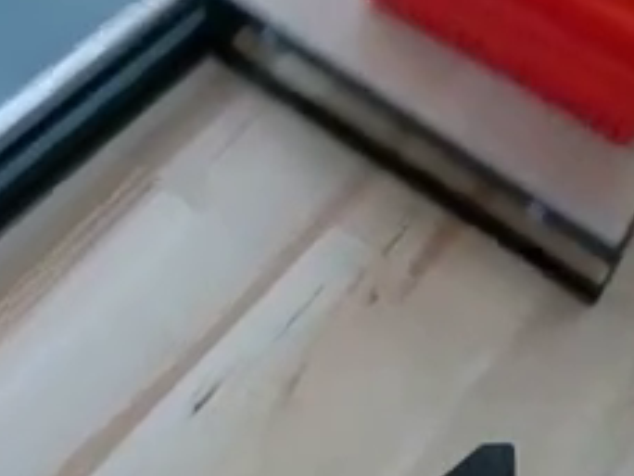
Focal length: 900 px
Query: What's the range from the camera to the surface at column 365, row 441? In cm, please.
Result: 34.4
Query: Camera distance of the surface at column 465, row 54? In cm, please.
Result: 37.0
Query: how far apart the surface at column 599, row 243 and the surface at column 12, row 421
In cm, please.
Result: 22.6
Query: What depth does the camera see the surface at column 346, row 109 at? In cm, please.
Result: 42.2
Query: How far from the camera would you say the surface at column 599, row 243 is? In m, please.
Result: 0.329
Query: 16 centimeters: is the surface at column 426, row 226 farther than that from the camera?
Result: Yep
